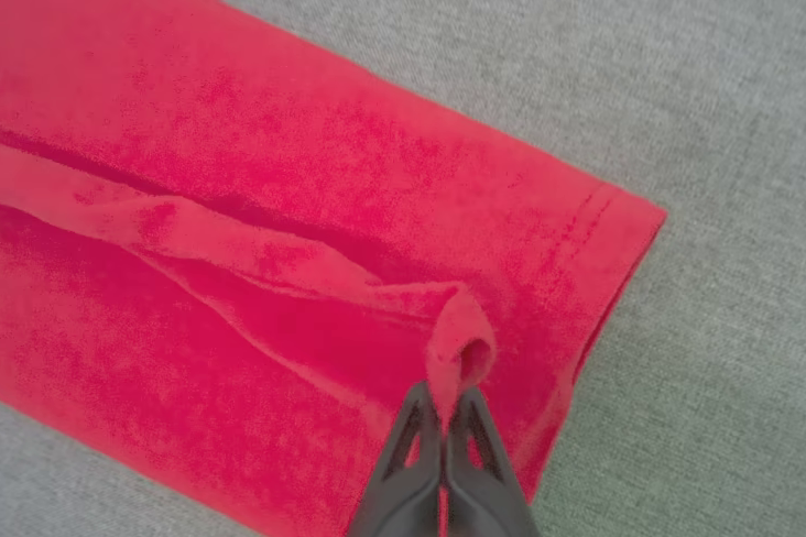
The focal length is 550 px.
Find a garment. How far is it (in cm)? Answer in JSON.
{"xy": [195, 239], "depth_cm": 14.0}
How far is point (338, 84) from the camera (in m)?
0.148
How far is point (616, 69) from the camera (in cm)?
15.1
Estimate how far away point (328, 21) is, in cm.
15.9
